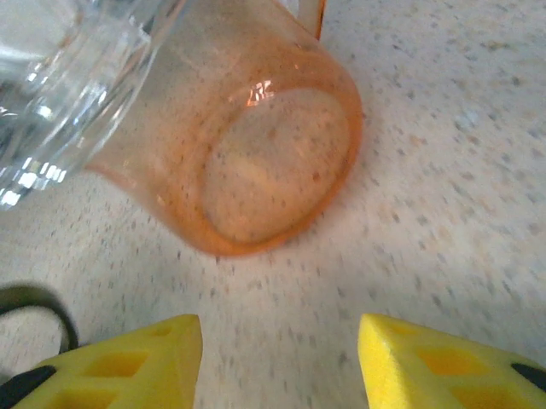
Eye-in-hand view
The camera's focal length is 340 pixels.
At what distance from the camera does the surface at (296, 286) appear? Tell me briefly. 129 millimetres from the camera.
At what distance from the camera does the surface at (317, 233) appear? Tell me briefly. 134 millimetres from the camera.
At what distance from the camera does the surface at (284, 296) appear? Tell me briefly. 130 millimetres from the camera.
At what distance from the camera does the surface at (241, 216) appear? Tell me briefly. 158 millimetres from the camera.
At what distance from the camera does the surface at (368, 336) appear? Tell me briefly. 84 millimetres from the camera.
At what distance from the camera does the surface at (440, 76) appear? Tell me briefly. 132 millimetres from the camera.
what depth is the surface at (216, 168) at
Tell me briefly. 183 millimetres from the camera.
how far apart the surface at (368, 336) and the surface at (440, 76)
Tell me briefly. Somewhere around 106 millimetres.
